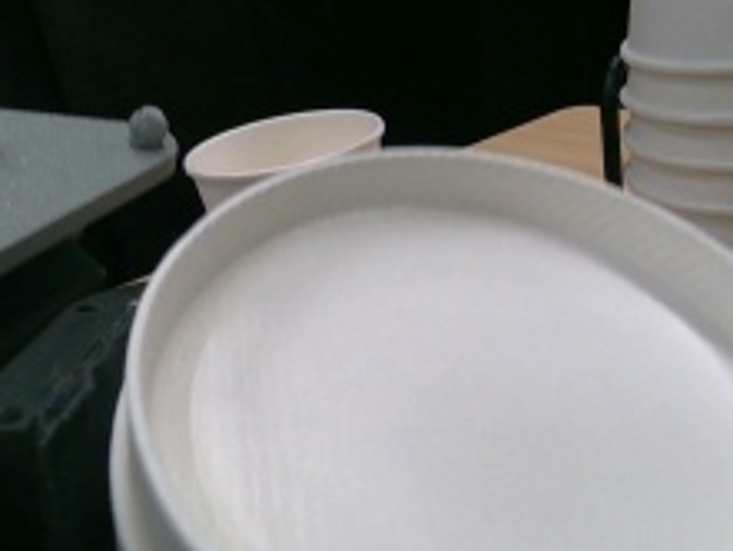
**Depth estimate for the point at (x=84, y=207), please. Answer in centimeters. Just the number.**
8.7

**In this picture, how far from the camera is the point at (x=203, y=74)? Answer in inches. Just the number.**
48.0

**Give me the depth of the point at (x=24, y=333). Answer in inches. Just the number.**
3.5

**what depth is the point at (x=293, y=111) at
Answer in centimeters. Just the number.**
132.5

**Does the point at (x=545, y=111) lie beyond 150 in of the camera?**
nope

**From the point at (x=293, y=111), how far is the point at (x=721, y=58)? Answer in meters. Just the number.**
1.162

